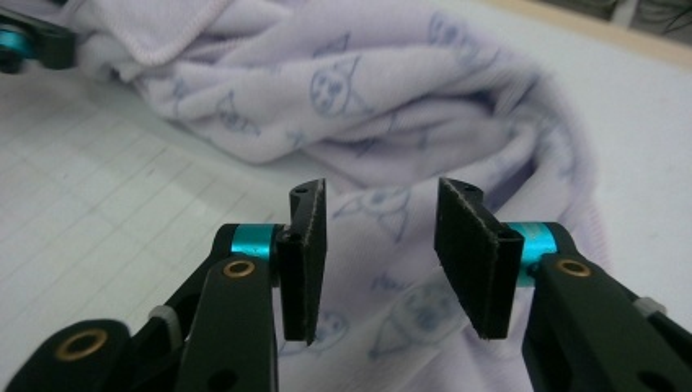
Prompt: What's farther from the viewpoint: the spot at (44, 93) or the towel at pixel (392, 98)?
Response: the spot at (44, 93)

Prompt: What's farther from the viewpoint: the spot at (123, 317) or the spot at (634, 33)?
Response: the spot at (634, 33)

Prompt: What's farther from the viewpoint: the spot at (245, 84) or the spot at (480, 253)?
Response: the spot at (245, 84)

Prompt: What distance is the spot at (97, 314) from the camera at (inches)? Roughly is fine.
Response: 6 inches

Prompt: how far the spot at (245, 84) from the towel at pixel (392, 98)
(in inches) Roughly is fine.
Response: 3 inches

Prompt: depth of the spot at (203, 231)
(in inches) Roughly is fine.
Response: 7 inches

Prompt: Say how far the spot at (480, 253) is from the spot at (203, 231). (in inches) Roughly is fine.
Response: 5 inches

